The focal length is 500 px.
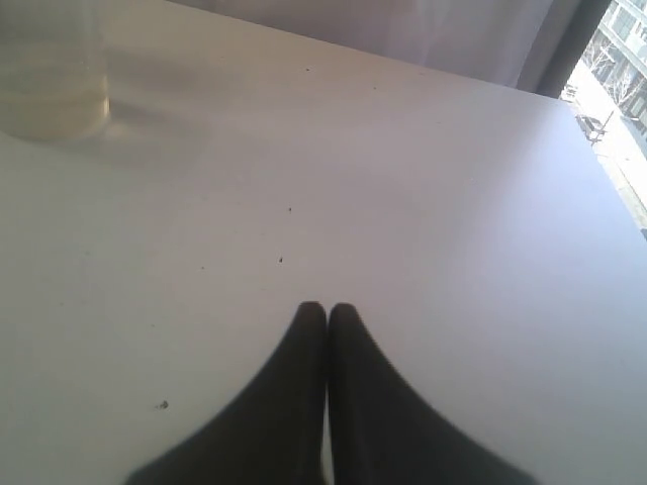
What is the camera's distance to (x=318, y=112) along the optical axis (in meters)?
0.516

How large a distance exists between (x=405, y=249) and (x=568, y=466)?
168 mm

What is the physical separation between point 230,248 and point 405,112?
29.9 cm

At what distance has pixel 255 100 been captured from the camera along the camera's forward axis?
20.02 inches

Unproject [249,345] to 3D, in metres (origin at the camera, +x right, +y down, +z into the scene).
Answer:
(-0.041, 0.071, 0.283)

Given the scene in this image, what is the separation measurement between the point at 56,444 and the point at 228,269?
0.135 metres

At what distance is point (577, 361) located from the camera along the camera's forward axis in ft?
1.052

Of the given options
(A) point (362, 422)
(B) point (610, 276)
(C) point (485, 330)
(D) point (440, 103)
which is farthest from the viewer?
(D) point (440, 103)

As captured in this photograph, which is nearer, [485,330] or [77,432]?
[77,432]

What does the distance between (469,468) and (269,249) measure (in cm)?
29.6

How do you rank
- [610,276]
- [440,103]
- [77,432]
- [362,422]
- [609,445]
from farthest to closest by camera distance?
[440,103], [610,276], [609,445], [77,432], [362,422]

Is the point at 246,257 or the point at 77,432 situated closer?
the point at 77,432

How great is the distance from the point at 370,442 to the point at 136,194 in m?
0.335

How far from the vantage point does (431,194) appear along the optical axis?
0.437 metres

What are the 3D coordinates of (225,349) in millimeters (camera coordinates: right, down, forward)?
(-54, 72, 279)

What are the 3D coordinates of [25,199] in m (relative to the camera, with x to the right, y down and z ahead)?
(-0.200, -0.014, 0.339)

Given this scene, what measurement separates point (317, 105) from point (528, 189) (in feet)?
0.743

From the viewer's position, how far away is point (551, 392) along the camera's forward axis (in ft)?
0.977

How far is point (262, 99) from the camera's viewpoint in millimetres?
513

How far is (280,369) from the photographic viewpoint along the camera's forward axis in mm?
85

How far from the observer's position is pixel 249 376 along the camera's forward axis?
268mm

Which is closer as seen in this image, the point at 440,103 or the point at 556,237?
the point at 556,237

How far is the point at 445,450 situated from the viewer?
61mm
